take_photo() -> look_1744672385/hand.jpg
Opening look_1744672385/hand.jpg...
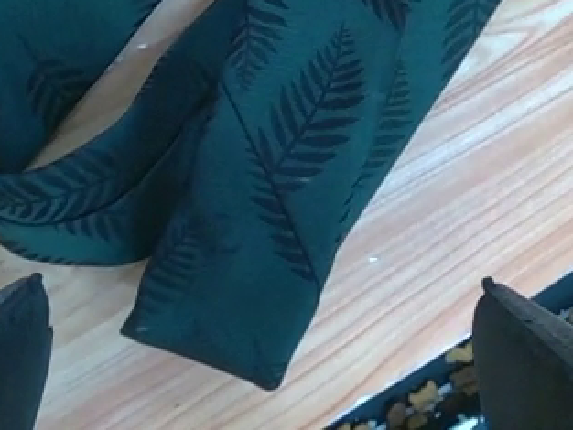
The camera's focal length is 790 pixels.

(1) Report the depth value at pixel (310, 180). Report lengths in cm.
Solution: 17.3 cm.
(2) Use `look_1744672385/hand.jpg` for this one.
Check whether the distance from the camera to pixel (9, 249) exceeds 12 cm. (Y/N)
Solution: Y
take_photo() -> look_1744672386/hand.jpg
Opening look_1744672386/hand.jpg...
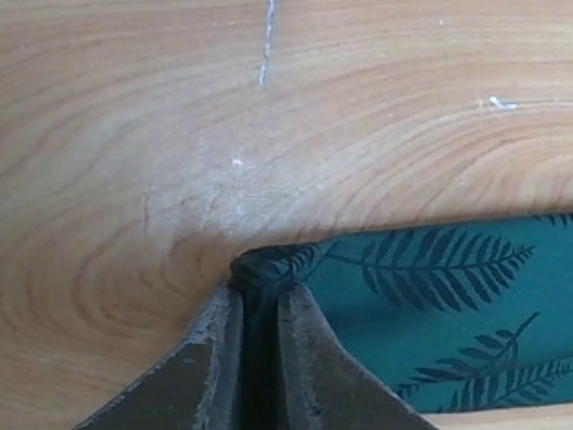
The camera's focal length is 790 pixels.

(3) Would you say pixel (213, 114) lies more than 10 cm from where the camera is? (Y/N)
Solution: Y
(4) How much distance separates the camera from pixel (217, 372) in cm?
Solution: Pixel (217, 372) sits about 9.9 cm away.
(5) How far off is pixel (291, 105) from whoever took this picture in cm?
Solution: Depth: 15.4 cm.
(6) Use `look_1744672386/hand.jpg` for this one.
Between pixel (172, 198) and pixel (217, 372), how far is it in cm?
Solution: 5.5 cm or so.
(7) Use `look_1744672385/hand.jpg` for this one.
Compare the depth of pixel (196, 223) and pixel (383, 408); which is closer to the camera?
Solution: Pixel (196, 223) is in front.
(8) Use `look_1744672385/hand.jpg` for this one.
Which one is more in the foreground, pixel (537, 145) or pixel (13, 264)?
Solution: Pixel (13, 264), by the look of it.
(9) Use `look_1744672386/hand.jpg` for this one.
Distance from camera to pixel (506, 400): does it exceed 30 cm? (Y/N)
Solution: N
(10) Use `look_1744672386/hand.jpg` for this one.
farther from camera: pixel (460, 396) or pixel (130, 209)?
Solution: Pixel (460, 396) is the farther one.
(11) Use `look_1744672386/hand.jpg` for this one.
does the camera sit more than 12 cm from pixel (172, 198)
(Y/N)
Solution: Y
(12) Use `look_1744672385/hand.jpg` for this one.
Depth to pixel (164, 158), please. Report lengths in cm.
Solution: The camera is 17.7 cm from pixel (164, 158).
